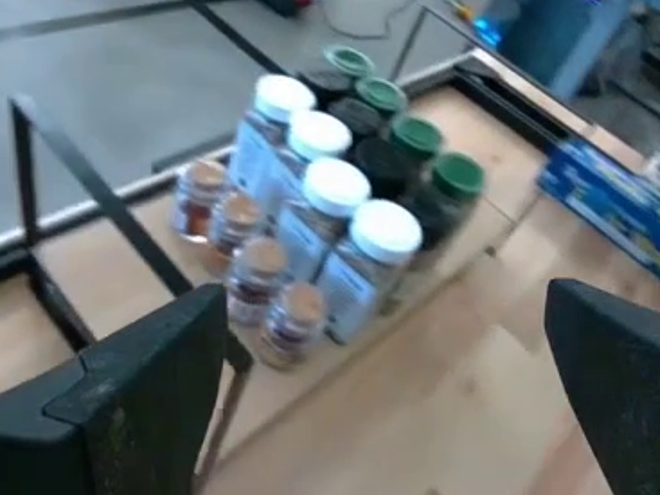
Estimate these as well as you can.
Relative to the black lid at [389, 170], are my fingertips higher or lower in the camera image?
lower
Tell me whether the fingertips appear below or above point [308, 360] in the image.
above
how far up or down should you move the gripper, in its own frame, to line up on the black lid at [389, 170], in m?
down 0.064
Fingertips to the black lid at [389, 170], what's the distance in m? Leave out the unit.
0.314
